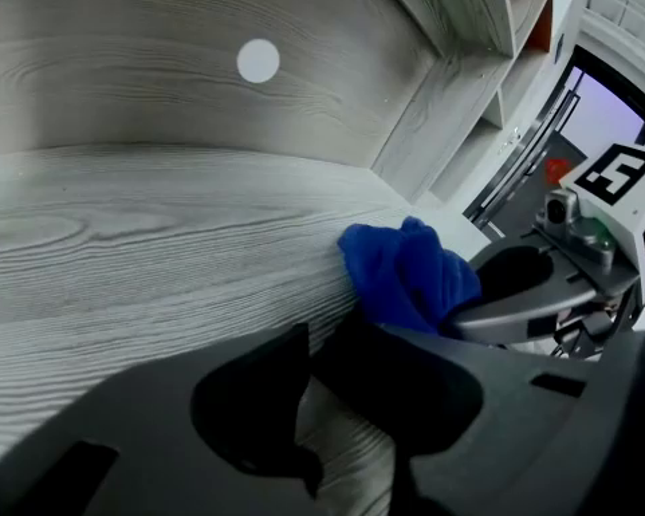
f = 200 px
Input: Work out how far the spot at (148, 244) is from the camera's viewpoint. Use inches. Digits only.
Output: 4.1
Input: Work out how far the spot at (154, 182) is from the camera's viewpoint. Use inches. Digits only.
Output: 5.3
Input: Work out how far the spot at (201, 229) is from the camera's viewpoint. Use inches. Digits only.
Output: 5.1
Input: Work out how far the spot at (325, 315) is from the camera's viewpoint. Use inches. Digits only.
Output: 5.0
Input: Work out how far the spot at (423, 82) is from the camera's viewpoint. Use inches. Digits only.
Output: 10.7
Input: Work out how far the spot at (372, 197) is from the camera's viewpoint. Use inches. Digits only.
Output: 11.8
Input: Tell me if the spot at (274, 263) is nearer to the camera than 3.2in. Answer yes or no.
Output: no
